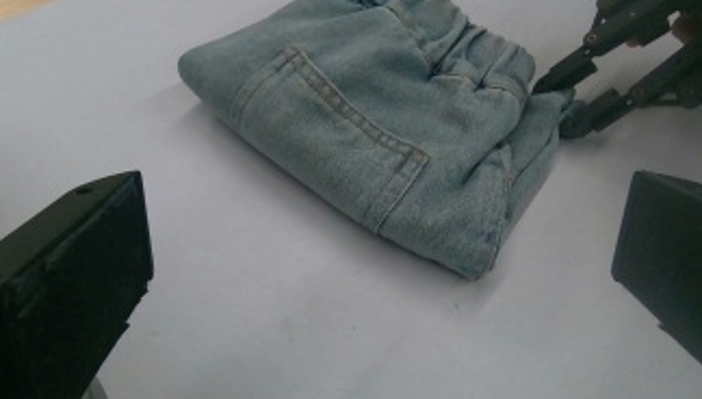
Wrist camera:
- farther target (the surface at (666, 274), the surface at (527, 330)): The surface at (527, 330).
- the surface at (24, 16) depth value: 0.334 meters.
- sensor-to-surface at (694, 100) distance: 0.269 meters.
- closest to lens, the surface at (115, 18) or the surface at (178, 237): The surface at (178, 237).
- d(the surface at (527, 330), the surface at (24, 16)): 0.396 meters.
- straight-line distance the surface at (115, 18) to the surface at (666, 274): 0.378 meters.
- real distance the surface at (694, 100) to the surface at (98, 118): 0.347 meters.
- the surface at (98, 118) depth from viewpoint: 0.276 meters.
